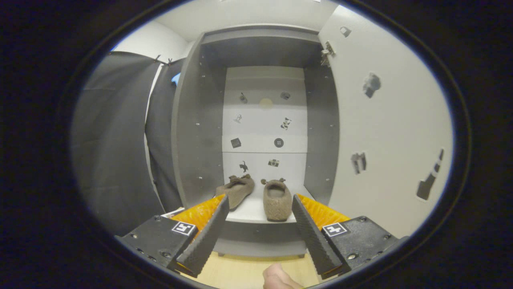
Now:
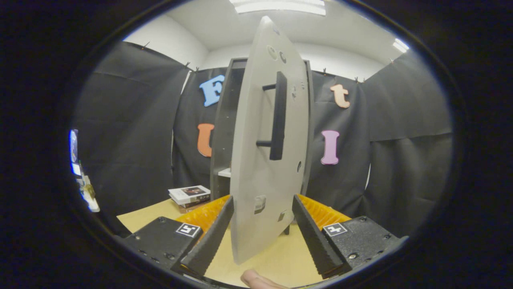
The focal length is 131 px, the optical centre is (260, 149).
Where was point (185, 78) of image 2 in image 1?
[155, 73]
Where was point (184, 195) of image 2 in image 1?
hidden
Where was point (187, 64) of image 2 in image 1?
[158, 57]
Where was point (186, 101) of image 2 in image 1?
[157, 100]
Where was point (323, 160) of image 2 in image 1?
hidden
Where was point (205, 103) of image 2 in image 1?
hidden
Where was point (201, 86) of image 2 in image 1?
[173, 79]
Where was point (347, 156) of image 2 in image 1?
hidden
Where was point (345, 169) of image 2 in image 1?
hidden
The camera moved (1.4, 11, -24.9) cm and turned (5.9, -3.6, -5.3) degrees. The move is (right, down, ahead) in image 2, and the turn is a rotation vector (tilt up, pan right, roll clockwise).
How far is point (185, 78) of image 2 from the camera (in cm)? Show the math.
Same point in image 1: (155, 73)
Lens distortion: too large to triangulate
Depth by eye ≈ 100.8 cm
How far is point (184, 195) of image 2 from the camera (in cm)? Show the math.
Same point in image 1: hidden, so can't triangulate
Depth by eye ≈ 59.3 cm
